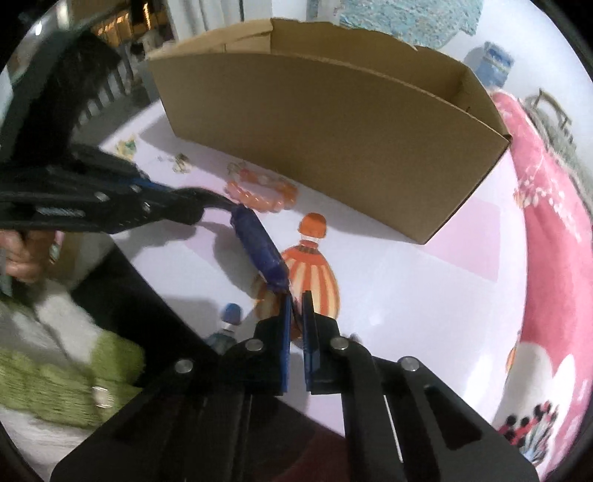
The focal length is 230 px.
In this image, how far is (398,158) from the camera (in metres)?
0.122

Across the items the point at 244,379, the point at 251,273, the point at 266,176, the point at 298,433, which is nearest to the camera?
the point at 244,379

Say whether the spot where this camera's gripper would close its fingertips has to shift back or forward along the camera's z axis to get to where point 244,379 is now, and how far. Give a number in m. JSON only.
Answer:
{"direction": "back", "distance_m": 0.065}

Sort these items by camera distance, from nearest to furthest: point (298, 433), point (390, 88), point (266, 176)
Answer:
1. point (390, 88)
2. point (298, 433)
3. point (266, 176)

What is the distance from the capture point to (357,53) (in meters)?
0.224

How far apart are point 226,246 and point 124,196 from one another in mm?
87

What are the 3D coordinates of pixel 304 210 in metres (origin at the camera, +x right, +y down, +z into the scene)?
(0.009, -0.028, 0.184)

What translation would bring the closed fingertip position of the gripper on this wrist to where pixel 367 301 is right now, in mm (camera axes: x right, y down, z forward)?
(50, 3, 19)

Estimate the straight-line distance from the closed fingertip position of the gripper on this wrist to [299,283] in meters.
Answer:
0.028

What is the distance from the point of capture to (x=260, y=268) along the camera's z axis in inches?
4.65

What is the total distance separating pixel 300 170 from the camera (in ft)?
0.605

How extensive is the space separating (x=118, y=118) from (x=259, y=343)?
206.5cm

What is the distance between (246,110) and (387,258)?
0.161 m

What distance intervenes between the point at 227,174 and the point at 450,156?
0.605 feet

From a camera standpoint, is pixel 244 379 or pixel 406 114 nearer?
pixel 244 379

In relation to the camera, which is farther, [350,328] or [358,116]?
[350,328]

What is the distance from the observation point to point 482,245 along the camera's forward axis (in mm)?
151

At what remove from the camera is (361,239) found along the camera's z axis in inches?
6.74

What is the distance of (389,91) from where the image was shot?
3.51 inches

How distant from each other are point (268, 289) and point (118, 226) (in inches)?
4.22

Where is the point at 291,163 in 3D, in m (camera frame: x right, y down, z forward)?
(-0.002, -0.068, 0.183)

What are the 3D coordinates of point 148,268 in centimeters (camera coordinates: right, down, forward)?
(-12.1, 2.0, 16.2)

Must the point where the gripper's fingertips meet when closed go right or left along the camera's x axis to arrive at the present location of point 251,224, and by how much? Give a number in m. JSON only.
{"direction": "left", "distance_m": 0.024}

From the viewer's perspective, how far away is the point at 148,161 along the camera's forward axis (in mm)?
220

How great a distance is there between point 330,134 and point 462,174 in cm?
8.8

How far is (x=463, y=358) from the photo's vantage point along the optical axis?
11.3 cm
